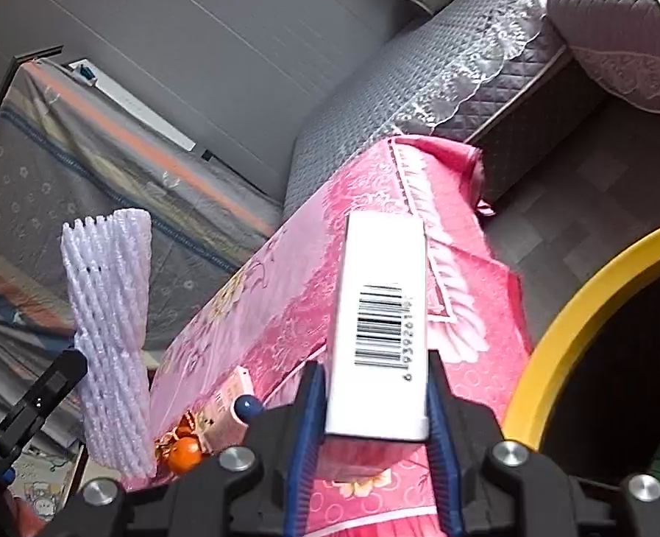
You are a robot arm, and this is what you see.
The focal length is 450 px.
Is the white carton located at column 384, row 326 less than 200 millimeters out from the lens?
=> yep
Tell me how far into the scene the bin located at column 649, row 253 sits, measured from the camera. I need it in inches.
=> approximately 8.9 inches
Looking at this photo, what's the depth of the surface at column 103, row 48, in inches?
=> approximately 69.6 inches
